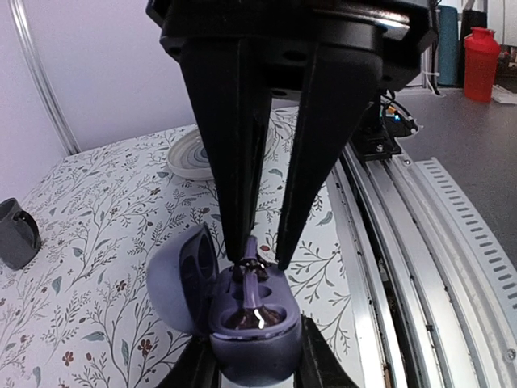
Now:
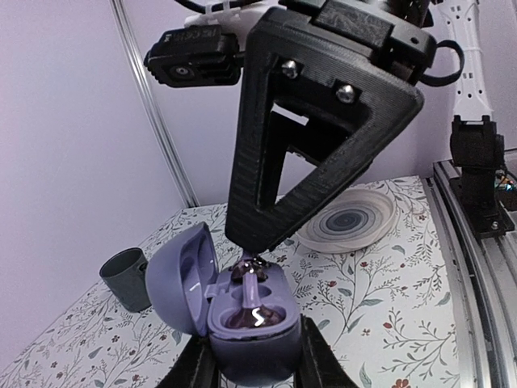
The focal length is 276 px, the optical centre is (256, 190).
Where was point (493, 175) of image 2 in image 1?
[379, 102]
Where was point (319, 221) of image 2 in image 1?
[194, 151]
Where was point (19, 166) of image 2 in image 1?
out of view
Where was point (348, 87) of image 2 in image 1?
moved
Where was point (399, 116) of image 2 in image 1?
moved
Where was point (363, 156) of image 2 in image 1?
moved
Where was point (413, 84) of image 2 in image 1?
moved
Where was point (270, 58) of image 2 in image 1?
moved
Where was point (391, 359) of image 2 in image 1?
hidden
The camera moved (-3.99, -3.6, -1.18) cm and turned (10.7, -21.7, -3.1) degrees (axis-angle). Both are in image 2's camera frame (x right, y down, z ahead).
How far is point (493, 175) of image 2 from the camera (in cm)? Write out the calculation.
In image 1: (379, 102)
Lens distortion: too large to triangulate
Depth by eye ≈ 31.8 cm
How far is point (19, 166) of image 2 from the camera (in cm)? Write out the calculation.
In image 1: out of view, so can't triangulate
Depth by eye ≈ 44.3 cm
